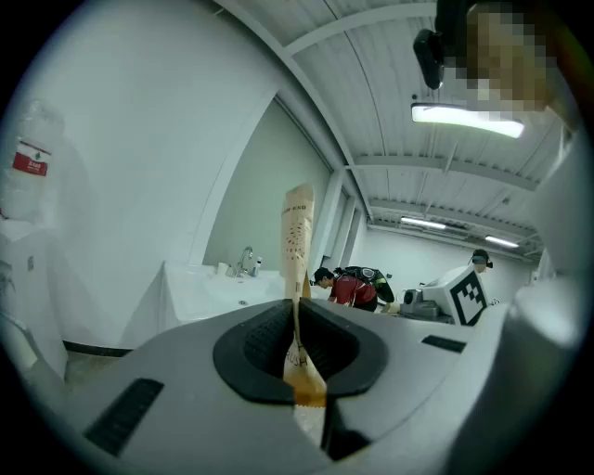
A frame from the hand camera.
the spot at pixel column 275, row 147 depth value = 51 inches
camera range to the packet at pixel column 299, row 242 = 5 inches
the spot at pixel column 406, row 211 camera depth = 124 inches
